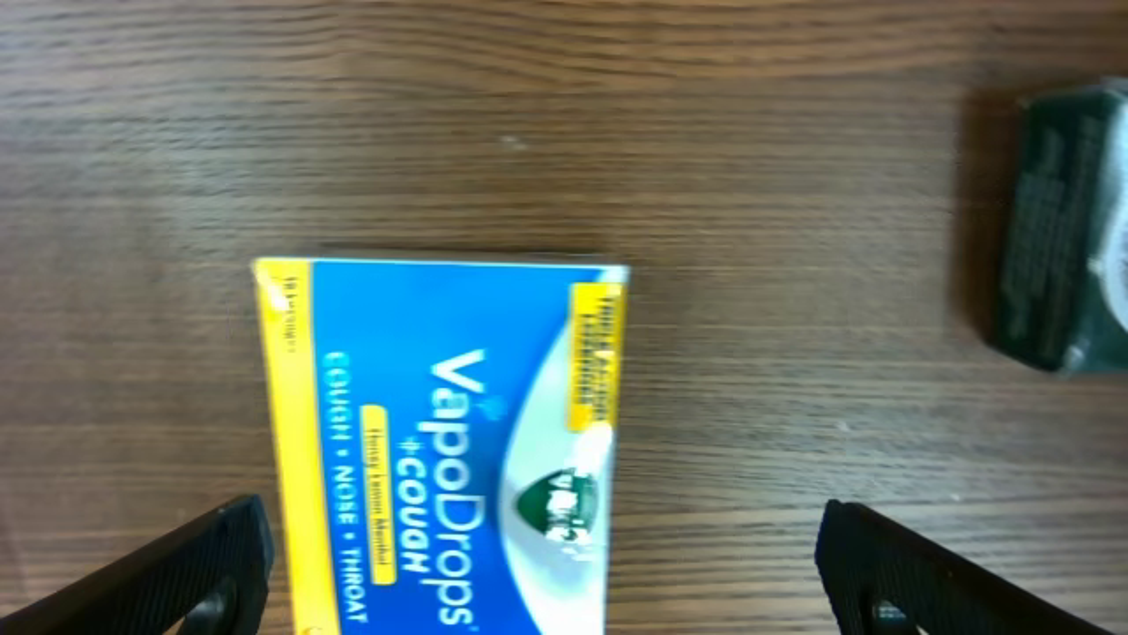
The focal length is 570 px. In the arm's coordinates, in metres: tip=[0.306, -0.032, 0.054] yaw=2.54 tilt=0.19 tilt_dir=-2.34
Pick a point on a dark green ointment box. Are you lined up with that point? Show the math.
Dark green ointment box: pixel (1063, 281)
Going straight down, the gripper lands at: (553, 431)
Offset right in the image ≈ 0.119 m
Offset up in the image ≈ 0.033 m
Image right, in the arm's axes = (cos(yaw), sin(yaw)) = (cos(2.54), sin(2.54)) = (-0.824, 0.566)
Image up, in the arm's axes = (-sin(yaw), cos(yaw)) = (-0.566, -0.824)
Move = offset right × image right + offset up × image up = 0.119 × (-0.824, 0.566) + 0.033 × (-0.566, -0.824) = (-0.117, 0.040) m
Target = tip + move = (0.306, -0.032) + (-0.117, 0.040) = (0.189, 0.008) m
Distance to move = √((-0.117)² + 0.040²) = 0.124 m
Lined up (within 0.02 m)? 0.124 ≥ 0.02, so no
